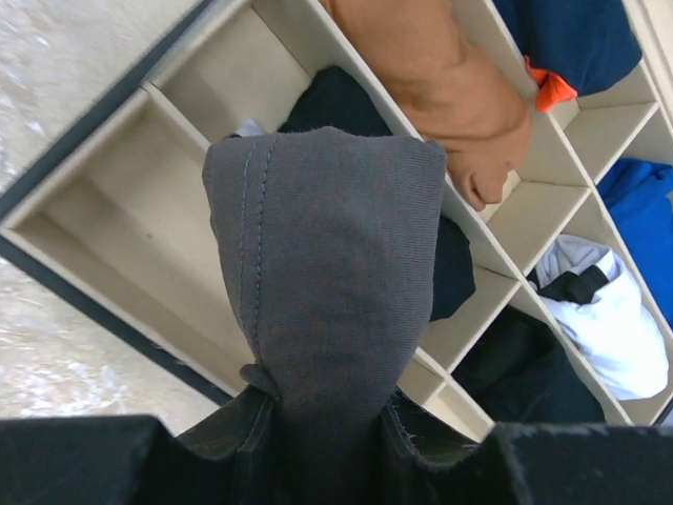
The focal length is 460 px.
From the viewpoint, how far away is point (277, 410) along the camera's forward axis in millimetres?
98

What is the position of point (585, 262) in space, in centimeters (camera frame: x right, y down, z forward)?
(12.9, 0.5, 23.6)

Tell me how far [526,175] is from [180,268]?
18.2 centimetres

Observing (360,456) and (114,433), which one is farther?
(360,456)

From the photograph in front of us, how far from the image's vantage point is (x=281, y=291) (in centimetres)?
10.3

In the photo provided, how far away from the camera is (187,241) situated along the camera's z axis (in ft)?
0.62

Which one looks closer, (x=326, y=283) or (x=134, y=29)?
(x=326, y=283)

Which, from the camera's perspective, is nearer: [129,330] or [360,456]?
[360,456]

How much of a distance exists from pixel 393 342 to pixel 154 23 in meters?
0.15

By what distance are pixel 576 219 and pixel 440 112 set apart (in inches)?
4.50

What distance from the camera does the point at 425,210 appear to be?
0.10 metres

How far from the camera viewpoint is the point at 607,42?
182 mm

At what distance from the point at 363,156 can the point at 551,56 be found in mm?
121

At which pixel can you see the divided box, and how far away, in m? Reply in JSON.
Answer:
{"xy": [92, 284], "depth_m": 0.142}

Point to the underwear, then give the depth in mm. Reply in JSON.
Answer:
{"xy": [326, 262], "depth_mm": 100}

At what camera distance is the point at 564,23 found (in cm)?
17.4

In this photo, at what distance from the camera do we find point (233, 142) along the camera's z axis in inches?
4.35

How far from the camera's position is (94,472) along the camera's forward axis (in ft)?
0.10

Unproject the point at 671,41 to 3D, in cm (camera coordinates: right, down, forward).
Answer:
(16.4, -10.3, 22.3)

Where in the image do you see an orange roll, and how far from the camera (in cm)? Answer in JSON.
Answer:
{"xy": [449, 95], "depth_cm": 17.3}
